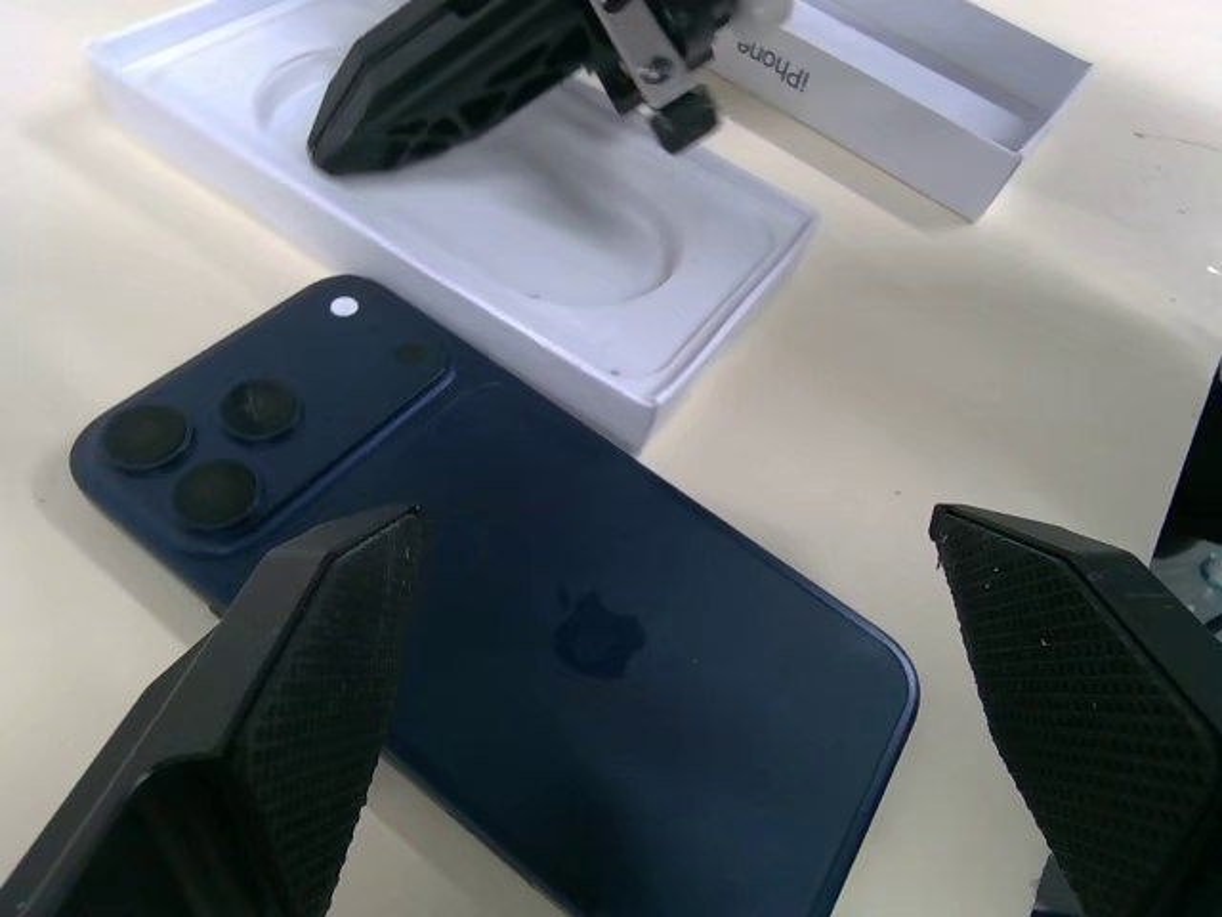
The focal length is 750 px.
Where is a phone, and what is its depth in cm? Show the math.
Pixel: (655, 717)
Endpoints: (162, 379), (851, 859)
Size in pixels = √((851 - 162)² + (859 - 379)²) = 840 px
Real size ≈ 16.0 cm
Depth = focal length × real size / size in pixels = 750 × 16.0 / 840 = 14.3 cm
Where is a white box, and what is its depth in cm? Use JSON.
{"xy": [600, 262], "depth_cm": 19.5}
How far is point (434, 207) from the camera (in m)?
0.193
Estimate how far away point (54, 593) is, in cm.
13.2
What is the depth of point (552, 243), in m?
0.195
